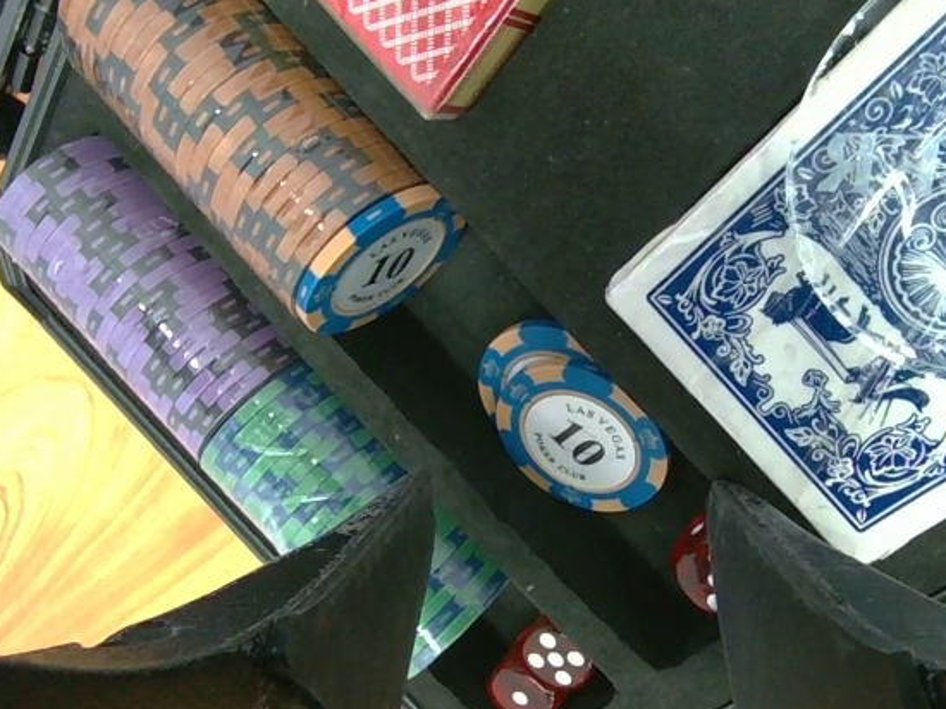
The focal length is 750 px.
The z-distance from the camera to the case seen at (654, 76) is 4.7 inches.
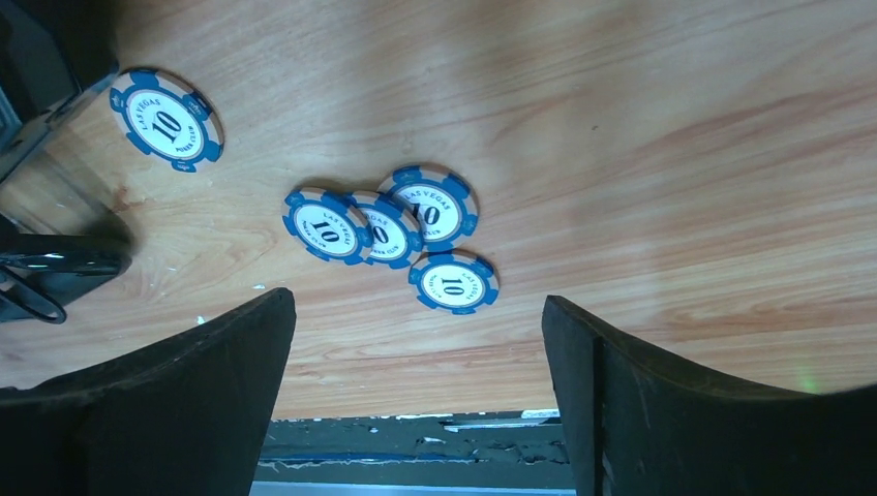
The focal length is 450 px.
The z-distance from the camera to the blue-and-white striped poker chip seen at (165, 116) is 6.2 inches.
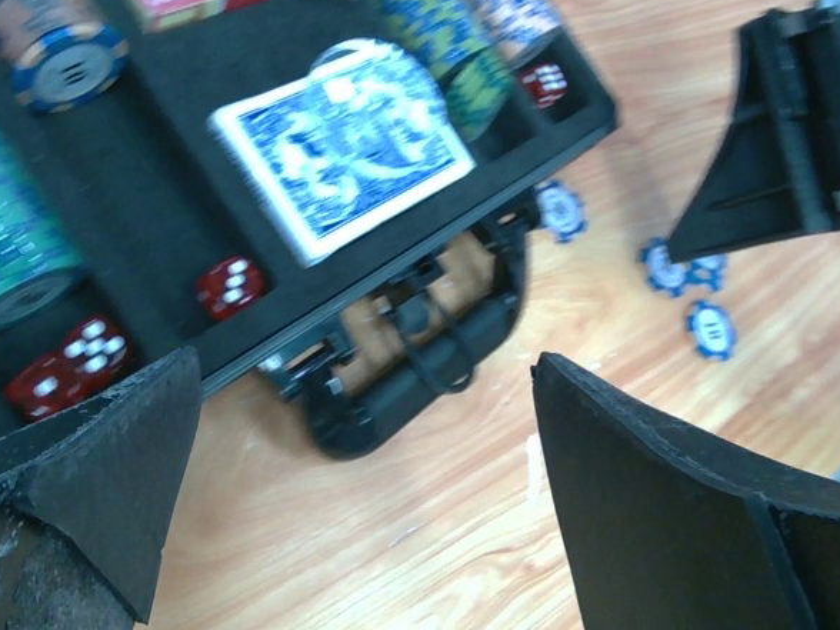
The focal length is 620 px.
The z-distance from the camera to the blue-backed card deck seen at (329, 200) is 9.1 inches.
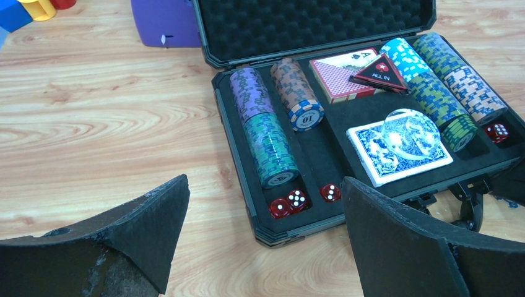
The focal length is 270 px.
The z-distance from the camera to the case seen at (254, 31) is 13.5 inches.
